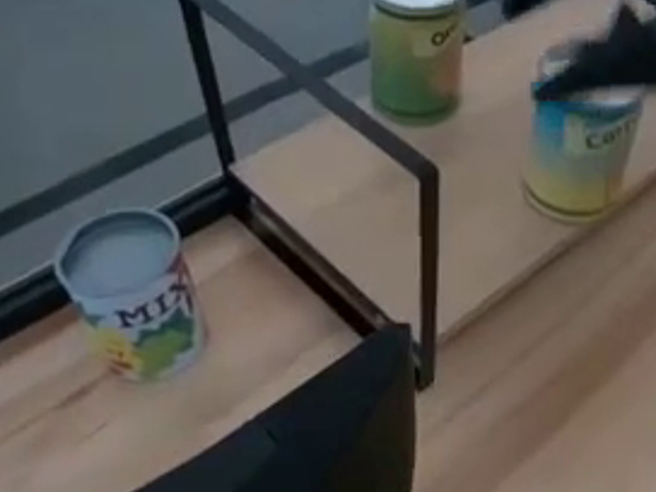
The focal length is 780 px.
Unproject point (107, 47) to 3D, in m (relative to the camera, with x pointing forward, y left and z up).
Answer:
(2.244, 0.573, 0.534)

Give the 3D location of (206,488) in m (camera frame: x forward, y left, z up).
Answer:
(0.065, 0.009, -0.019)

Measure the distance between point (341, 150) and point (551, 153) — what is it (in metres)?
0.155

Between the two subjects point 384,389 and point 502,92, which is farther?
point 502,92

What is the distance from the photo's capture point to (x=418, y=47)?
20.64 inches

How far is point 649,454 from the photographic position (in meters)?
0.432

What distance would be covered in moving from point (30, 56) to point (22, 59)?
0.019 metres

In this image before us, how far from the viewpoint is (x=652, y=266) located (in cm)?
52.3

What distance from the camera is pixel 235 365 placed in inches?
19.73

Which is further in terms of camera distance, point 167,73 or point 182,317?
point 167,73

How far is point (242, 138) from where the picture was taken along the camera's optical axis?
1.948 meters

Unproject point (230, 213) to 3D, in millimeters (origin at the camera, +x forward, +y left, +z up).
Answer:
(586, 67, 24)

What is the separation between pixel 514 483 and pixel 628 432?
0.252 ft

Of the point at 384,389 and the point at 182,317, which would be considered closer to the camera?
the point at 384,389

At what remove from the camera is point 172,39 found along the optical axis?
2248mm

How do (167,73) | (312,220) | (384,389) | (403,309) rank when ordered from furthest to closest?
(167,73)
(312,220)
(403,309)
(384,389)

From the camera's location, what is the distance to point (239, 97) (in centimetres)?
204.8

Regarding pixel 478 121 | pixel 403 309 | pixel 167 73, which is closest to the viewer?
pixel 403 309

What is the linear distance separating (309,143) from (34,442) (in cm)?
24.8

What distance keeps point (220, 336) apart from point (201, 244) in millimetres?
81

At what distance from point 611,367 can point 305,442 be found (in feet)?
1.453

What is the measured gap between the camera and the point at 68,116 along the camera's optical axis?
6.740ft

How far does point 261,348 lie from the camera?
507 millimetres
